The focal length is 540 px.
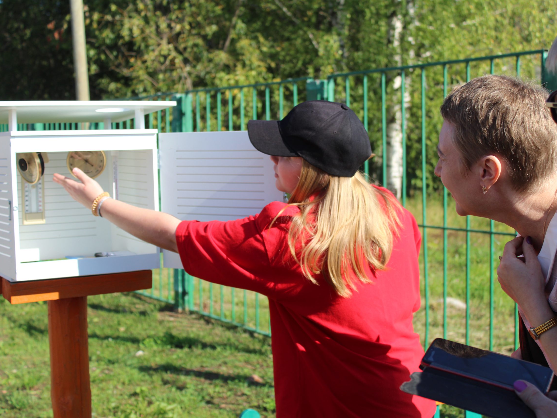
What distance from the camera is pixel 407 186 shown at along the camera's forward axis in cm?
916

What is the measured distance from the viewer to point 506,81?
4.03 ft

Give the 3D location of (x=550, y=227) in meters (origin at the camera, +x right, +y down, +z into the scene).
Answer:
(0.58, 0.04, 1.14)

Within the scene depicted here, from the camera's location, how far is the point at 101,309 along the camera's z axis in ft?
16.8

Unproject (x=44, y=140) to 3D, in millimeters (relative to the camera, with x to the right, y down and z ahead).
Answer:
(-819, -240, 1912)

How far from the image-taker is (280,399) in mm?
1563

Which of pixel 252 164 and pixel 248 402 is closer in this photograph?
pixel 252 164

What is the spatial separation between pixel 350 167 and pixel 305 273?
35cm

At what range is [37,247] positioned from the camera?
2653mm

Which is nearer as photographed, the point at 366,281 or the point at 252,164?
the point at 366,281

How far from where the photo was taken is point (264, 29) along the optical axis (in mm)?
10064

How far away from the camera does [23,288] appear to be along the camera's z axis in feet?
6.40

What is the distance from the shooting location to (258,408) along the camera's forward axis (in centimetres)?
318

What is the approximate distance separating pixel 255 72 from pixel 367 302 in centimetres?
786

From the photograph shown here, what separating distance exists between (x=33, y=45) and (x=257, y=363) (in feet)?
34.8

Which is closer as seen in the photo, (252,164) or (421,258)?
(252,164)

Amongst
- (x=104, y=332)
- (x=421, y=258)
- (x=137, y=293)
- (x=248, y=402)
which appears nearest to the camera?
(x=248, y=402)

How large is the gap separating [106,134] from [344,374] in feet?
3.99

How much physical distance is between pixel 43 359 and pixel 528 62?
7.44 meters

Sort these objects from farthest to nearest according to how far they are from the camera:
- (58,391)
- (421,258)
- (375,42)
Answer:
(375,42), (421,258), (58,391)

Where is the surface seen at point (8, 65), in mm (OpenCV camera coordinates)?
(-5876, -3136, 11906)

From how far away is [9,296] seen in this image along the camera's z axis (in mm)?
1982

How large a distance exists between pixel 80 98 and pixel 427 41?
503cm
